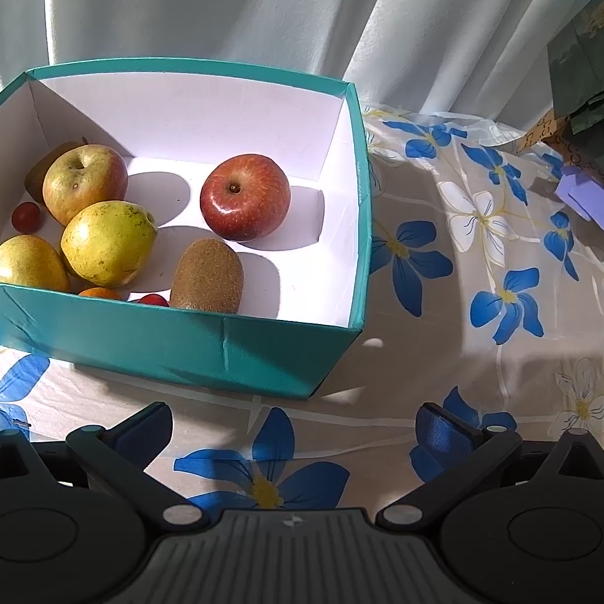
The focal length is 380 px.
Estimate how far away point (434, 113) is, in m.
0.422
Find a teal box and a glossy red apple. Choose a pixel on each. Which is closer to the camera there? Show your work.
Teal box: at (175, 116), depth ≈ 27.0 cm
Glossy red apple: at (244, 200), depth ≈ 24.4 cm
Comparison: 24.4 < 27.0
Closer: glossy red apple
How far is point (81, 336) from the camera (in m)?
0.172
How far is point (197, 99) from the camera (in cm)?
25.5
